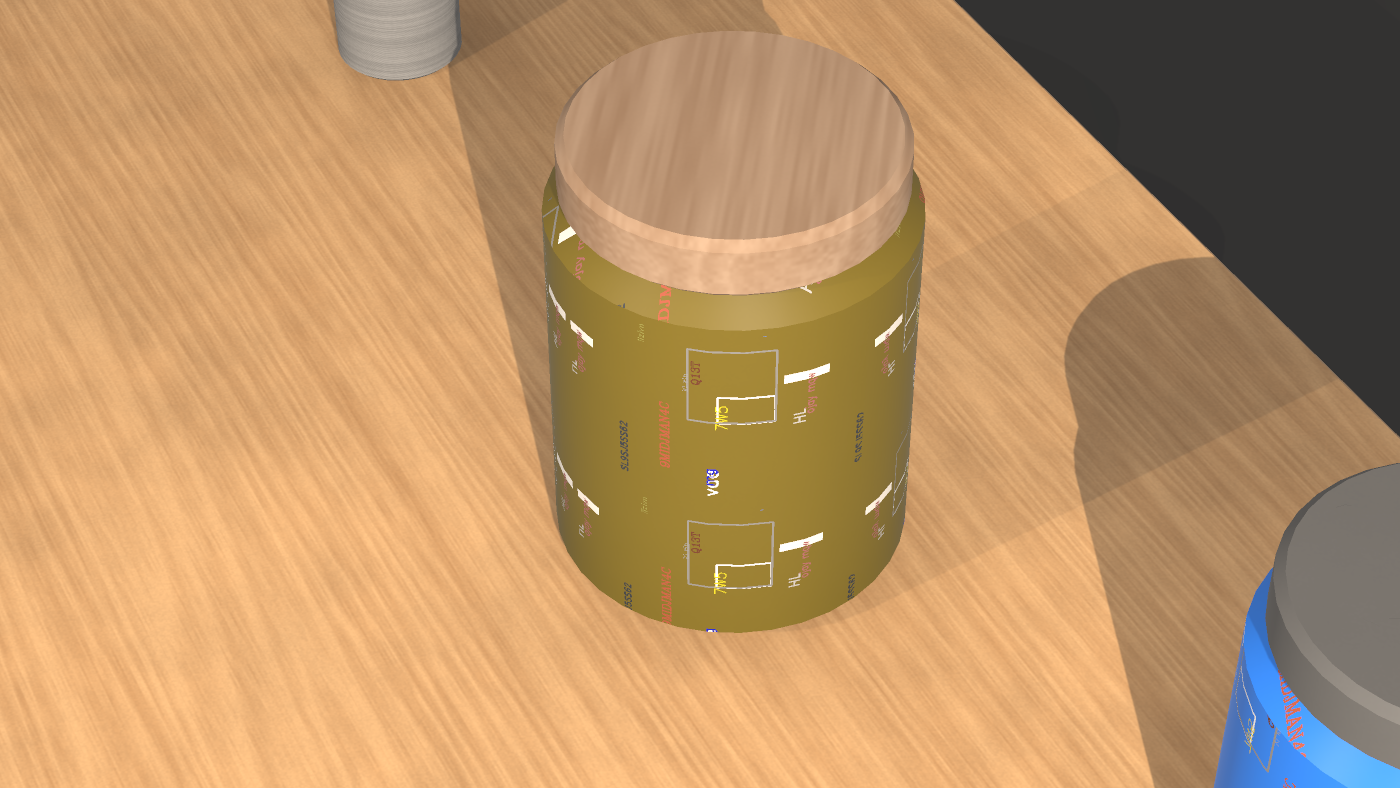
* **farthest of pixel (x=773, y=90) and pixel (x=193, y=207):** pixel (x=193, y=207)
* **pixel (x=895, y=36) z-depth (cm):** 83.1
* **the jar at (x=732, y=328) z distance from camera (cm):** 58.6
* **viewer distance to pixel (x=241, y=539) (cm):** 68.0
* **viewer distance to pixel (x=1223, y=176) (cm):** 117.4
